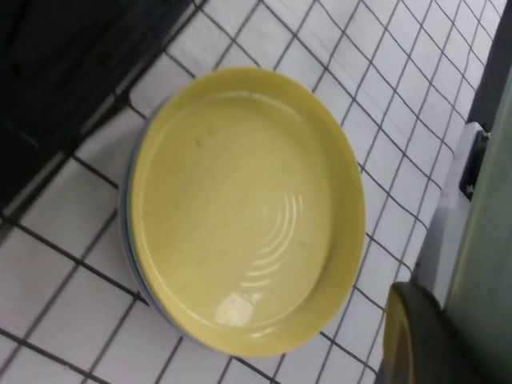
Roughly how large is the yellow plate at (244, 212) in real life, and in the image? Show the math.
Actual size ~ 18.9 cm
Edges: (243, 67), (243, 356)
Size in pixels = 356 - 67 = 289 px
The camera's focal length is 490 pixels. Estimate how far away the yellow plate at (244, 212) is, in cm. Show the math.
Distance = focal length * actual size / size in pixels = 490 * 18.9 / 289 = 32.0 cm
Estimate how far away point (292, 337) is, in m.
0.337
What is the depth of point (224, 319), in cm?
31.8
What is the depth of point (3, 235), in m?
0.269
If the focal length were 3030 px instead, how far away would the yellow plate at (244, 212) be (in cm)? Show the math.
Distance = focal length * actual size / size in pixels = 3030 * 18.9 / 289 = 198.2 cm
